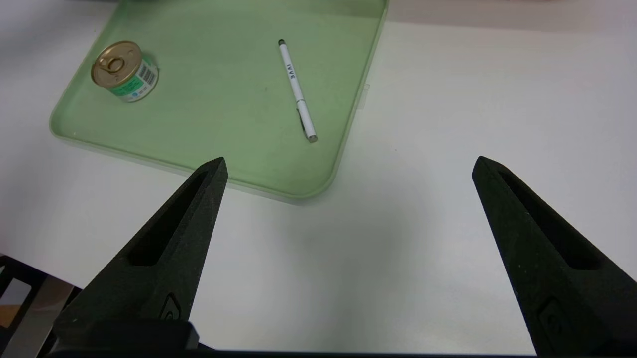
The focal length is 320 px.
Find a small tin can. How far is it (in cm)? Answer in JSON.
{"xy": [125, 72], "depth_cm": 36.6}
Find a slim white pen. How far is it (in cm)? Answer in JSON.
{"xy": [301, 107], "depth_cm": 32.8}
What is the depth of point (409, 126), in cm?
30.7
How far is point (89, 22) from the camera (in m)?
0.472
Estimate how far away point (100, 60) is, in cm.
38.1
